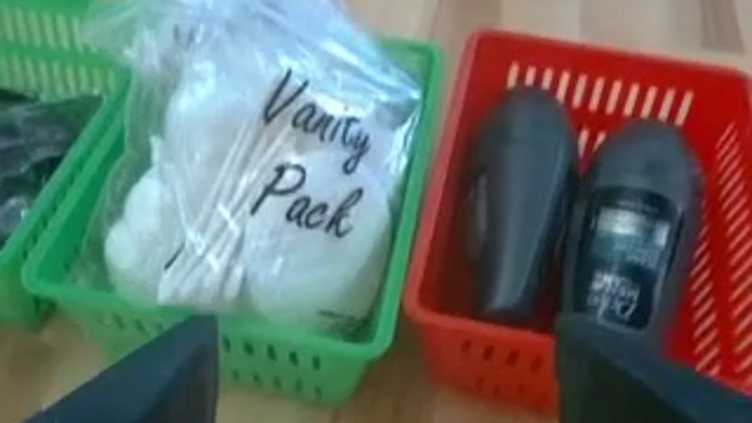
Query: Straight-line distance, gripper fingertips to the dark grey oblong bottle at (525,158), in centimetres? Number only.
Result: 18.9
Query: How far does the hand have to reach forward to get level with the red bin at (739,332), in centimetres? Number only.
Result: 11.8
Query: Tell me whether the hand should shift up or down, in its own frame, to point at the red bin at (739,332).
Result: down
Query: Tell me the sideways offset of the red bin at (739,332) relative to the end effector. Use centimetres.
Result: 12.0 right
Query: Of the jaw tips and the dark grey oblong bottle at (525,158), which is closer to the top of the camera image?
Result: the dark grey oblong bottle at (525,158)
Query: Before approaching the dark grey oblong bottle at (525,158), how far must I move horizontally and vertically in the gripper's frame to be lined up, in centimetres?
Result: 6.2 right, 2.4 down
